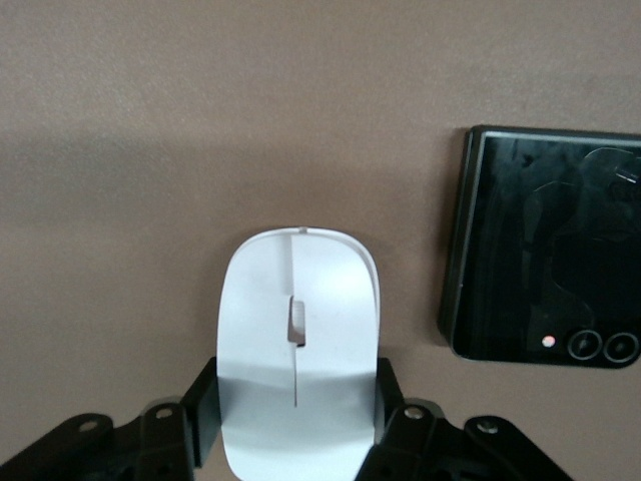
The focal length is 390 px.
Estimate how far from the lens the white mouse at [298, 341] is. 128 millimetres
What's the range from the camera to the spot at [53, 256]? 148 millimetres
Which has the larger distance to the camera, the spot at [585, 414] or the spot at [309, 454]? The spot at [585, 414]
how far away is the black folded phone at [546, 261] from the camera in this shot 134 millimetres
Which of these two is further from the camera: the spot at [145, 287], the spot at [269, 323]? The spot at [145, 287]
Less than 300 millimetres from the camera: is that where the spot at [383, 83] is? Yes
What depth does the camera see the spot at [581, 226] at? 131 millimetres
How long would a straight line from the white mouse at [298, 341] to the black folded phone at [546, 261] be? 90 millimetres
